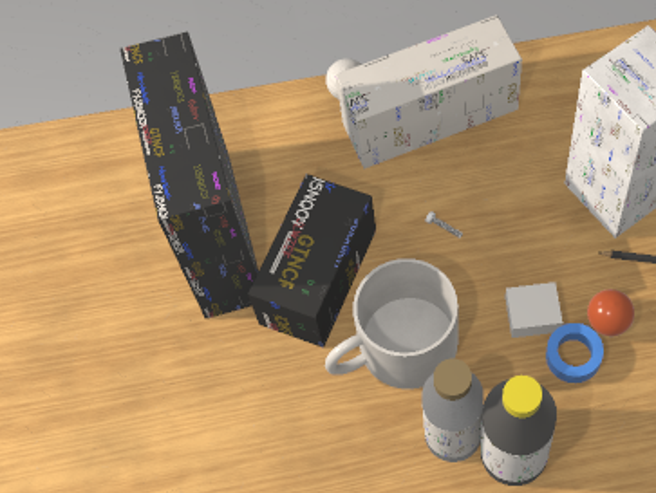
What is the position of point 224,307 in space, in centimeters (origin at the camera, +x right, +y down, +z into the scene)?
(-9.4, 5.6, 119.0)

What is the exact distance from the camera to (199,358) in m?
1.19

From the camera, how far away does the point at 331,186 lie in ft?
3.82

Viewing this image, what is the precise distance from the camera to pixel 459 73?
117.9cm

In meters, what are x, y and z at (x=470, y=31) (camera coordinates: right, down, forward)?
(0.135, -0.205, 1.197)

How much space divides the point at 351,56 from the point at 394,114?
1263 mm

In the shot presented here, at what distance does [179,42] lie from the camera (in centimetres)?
107.8

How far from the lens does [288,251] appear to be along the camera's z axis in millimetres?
1140

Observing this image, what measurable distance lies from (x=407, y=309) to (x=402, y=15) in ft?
4.50

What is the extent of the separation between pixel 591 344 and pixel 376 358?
197 millimetres

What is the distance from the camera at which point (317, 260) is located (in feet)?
3.72

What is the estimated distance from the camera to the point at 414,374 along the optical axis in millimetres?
1120

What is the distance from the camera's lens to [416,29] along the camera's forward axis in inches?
95.90

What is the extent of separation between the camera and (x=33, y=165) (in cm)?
128.8

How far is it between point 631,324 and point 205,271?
1.257 feet

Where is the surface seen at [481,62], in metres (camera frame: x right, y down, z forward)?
(0.144, -0.173, 1.182)
